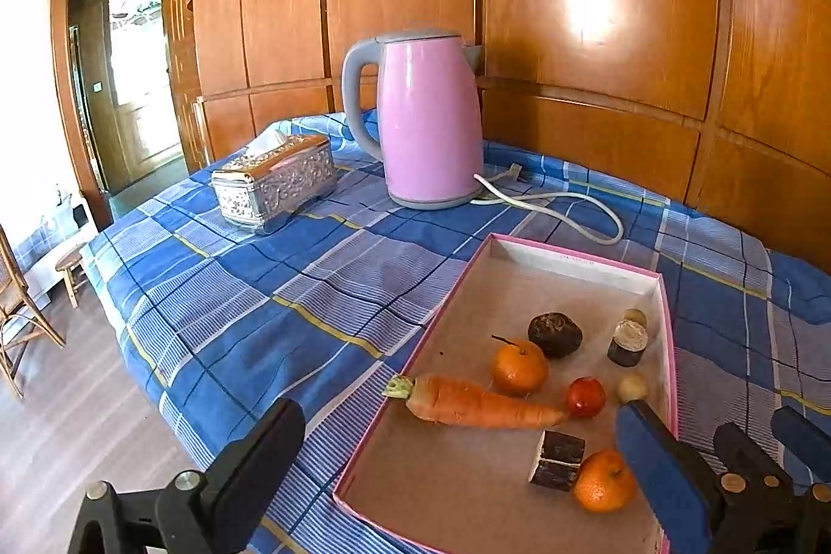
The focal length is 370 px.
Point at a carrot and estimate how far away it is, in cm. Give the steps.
Position in the image: (447, 400)
Edges: (470, 425), (478, 385)
Size in pixels = sqrt((478 - 470)**2 + (425 - 385)**2) = 41 px
True size ~ 2.6 cm
Distance from the camera = focal length * true size / size in pixels = 370 * 2.6 / 41 = 23.5 cm
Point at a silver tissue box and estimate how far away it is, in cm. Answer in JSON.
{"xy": [257, 189], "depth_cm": 43.8}
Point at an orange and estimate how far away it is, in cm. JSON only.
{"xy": [605, 485], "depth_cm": 17.6}
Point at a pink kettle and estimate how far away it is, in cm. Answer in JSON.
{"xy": [430, 129], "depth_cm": 44.5}
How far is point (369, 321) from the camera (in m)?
0.33
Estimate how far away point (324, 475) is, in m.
0.21
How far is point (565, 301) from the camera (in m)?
0.35
